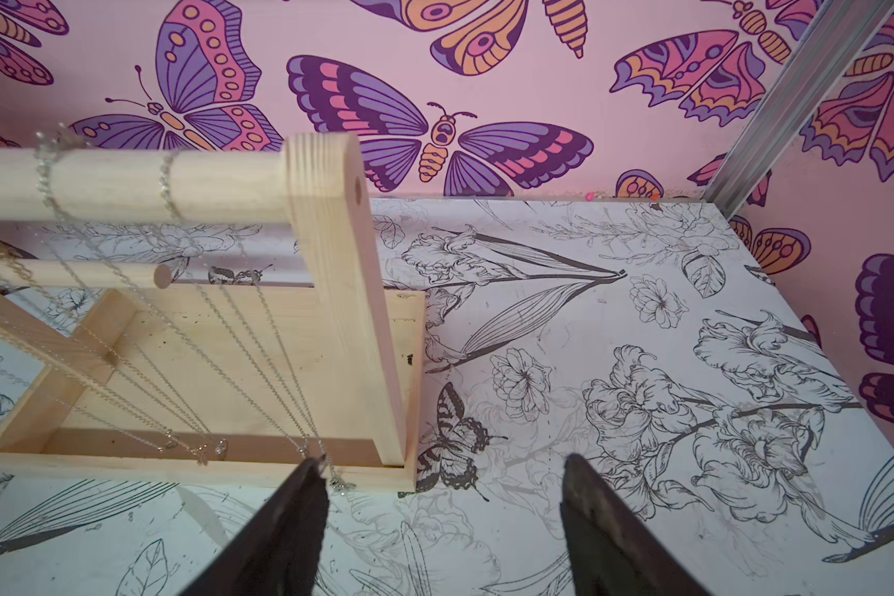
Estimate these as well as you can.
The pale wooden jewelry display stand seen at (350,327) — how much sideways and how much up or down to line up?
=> Left by 3.2 centimeters; up by 1.9 centimeters.
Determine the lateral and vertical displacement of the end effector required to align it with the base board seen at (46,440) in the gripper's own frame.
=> Left by 31.9 centimeters; down by 15.0 centimeters.
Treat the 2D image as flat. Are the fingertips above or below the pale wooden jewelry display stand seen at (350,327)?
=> Below.
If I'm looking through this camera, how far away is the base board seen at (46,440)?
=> 28.4 centimeters.
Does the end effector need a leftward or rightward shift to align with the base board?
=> Left.
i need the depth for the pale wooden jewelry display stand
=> 12.1 centimeters.
